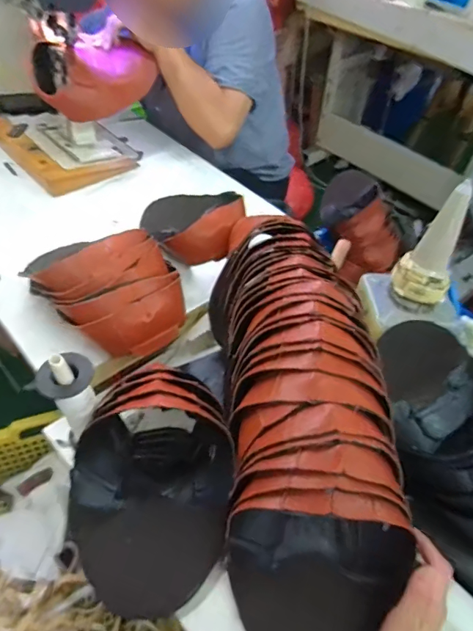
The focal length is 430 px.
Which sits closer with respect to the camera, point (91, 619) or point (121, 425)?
point (121, 425)

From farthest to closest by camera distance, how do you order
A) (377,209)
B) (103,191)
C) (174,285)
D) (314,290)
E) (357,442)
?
(377,209) > (103,191) > (174,285) > (314,290) > (357,442)

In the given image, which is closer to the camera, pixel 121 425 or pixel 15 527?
pixel 121 425

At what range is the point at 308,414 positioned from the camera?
1.419ft

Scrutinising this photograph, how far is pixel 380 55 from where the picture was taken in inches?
81.76

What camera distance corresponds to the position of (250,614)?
1.543 feet

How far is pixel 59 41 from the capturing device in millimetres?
876

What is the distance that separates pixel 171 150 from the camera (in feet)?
3.47

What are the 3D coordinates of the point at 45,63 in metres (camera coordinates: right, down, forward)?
(-0.377, -0.494, 0.889)

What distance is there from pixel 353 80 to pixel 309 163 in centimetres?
43.3

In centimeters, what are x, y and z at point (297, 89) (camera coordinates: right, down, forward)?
(32.0, -117.0, 230.4)

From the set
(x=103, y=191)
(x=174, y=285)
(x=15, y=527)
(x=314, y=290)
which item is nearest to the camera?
(x=314, y=290)

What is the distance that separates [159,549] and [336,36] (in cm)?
237.2

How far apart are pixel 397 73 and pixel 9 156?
1937mm

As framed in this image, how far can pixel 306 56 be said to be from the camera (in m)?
2.20

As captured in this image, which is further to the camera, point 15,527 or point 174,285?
point 15,527

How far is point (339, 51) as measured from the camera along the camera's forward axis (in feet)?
7.11

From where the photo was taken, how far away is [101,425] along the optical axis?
20.35 inches

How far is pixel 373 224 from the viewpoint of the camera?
49.06 inches

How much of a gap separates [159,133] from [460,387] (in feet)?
3.01

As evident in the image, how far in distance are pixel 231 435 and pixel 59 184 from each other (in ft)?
2.18

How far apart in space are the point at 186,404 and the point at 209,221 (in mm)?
332

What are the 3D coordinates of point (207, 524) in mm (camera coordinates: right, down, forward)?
(-33, 244, 486)
